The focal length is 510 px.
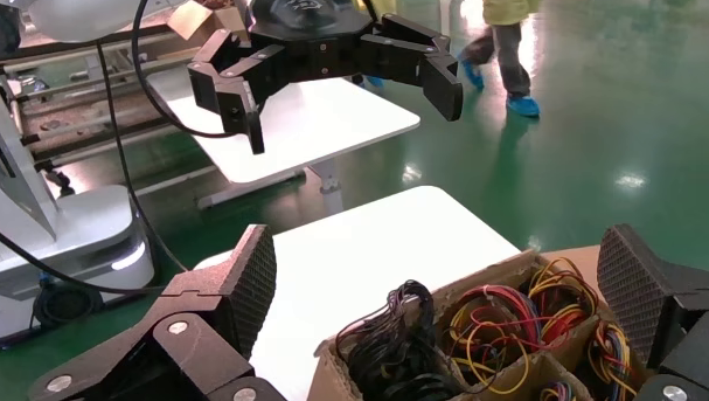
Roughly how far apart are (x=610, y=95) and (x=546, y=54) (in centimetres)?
85.4

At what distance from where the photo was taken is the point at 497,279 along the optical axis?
53.2cm

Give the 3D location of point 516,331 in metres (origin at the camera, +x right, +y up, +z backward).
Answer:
(0.154, -0.124, -0.467)

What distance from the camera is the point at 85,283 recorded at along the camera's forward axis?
173.0 cm

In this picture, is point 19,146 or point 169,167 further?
point 169,167

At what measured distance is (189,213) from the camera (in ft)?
8.26

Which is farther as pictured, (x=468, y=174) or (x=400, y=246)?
(x=468, y=174)

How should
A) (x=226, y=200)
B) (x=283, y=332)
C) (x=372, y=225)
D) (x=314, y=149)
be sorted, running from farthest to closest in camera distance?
(x=226, y=200) → (x=314, y=149) → (x=372, y=225) → (x=283, y=332)

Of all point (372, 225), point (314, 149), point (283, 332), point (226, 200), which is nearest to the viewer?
point (283, 332)

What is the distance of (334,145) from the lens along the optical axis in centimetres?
145.5

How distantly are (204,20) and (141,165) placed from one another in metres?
1.37

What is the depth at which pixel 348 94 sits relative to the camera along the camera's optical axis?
1.78 meters

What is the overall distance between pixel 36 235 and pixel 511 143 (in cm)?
209.6

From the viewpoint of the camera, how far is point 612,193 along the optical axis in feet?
7.02

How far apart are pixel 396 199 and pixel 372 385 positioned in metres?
0.74

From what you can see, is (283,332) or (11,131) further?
(11,131)

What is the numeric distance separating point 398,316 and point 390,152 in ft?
7.39

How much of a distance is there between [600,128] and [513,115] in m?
0.49

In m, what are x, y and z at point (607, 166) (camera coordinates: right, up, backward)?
(1.207, 0.162, -2.323)

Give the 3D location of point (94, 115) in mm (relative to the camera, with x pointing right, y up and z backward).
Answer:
(-1133, 372, -2346)

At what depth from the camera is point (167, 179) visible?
8.859 ft

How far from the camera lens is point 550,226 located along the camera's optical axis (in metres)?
2.01

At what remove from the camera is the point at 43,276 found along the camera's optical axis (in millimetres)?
1797
